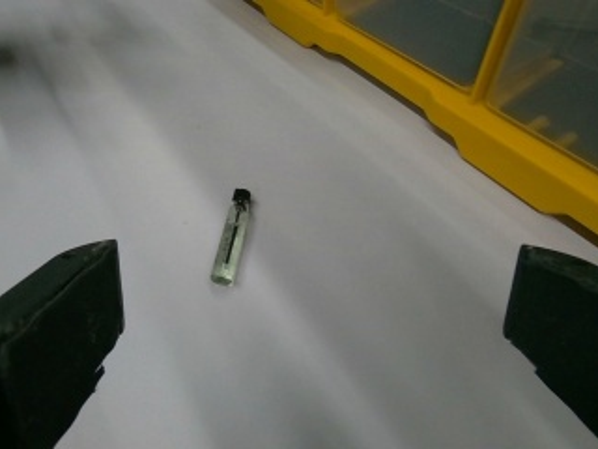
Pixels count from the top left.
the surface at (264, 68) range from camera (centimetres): 28.3
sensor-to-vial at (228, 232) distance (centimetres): 19.4
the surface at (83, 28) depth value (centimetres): 33.8
